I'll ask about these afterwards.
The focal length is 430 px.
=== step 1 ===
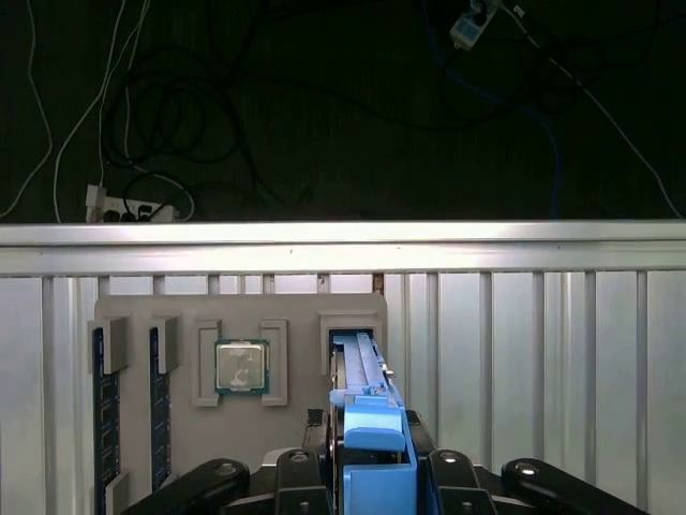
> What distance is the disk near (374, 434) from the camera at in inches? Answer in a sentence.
Seen from the camera, the disk near (374, 434) lies at a depth of 5.0 inches.
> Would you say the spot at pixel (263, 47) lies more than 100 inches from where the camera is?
no
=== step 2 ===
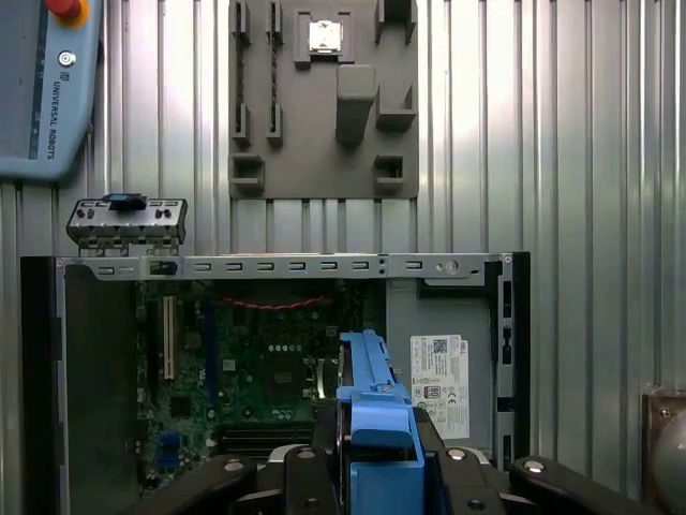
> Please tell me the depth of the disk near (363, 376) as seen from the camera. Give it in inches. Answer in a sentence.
From the viewpoint of this photo, the disk near (363, 376) is 6.9 inches away.
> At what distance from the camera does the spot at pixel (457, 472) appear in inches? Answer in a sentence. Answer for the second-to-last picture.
Along the camera's viewing axis, the spot at pixel (457, 472) is 4.1 inches out.
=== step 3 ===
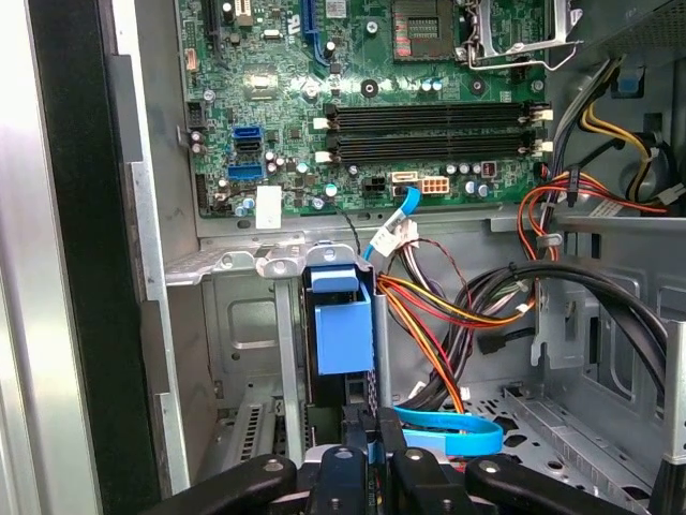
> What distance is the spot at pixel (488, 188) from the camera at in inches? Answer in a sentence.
Relative to the camera, the spot at pixel (488, 188) sits at a depth of 11.8 inches.
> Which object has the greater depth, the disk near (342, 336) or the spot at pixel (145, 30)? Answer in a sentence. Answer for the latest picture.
Of the disk near (342, 336) and the spot at pixel (145, 30), the one with the larger depth is the spot at pixel (145, 30).
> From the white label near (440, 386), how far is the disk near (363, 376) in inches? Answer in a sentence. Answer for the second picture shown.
The segment joining the white label near (440, 386) and the disk near (363, 376) has a length of 6.3 inches.
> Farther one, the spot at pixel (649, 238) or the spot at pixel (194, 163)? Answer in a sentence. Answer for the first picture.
From the camera's viewpoint, the farther of the spot at pixel (649, 238) and the spot at pixel (194, 163) is the spot at pixel (194, 163).
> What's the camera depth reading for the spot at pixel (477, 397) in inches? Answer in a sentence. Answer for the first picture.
The estimated depth of the spot at pixel (477, 397) from the camera is 12.4 inches.
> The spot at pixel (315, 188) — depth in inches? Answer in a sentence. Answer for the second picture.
Relative to the camera, the spot at pixel (315, 188) sits at a depth of 18.1 inches.
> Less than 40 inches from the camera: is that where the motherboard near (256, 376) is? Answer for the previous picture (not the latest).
yes
